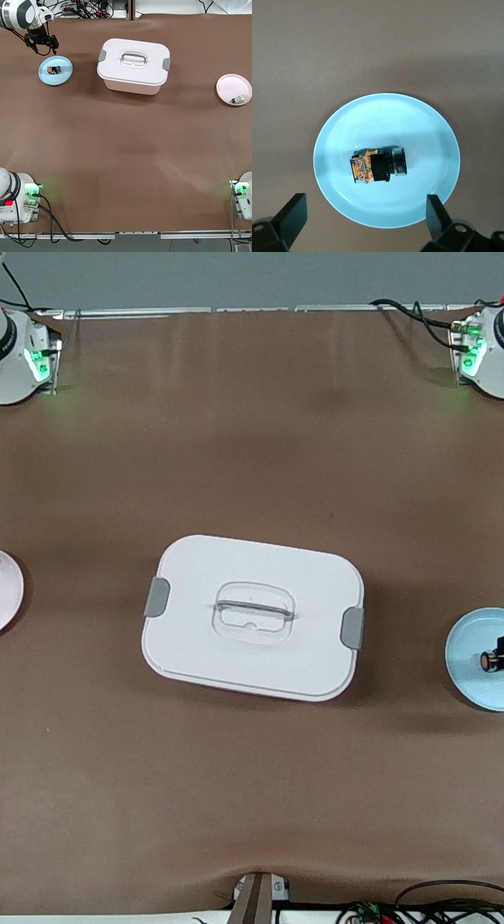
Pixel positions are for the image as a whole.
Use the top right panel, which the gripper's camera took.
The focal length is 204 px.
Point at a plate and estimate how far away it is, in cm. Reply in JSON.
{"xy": [383, 119], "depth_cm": 25.7}
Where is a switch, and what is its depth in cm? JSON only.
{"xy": [377, 166], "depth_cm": 24.4}
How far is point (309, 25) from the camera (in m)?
0.236
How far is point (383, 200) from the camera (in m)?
0.289
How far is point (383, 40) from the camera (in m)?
0.239
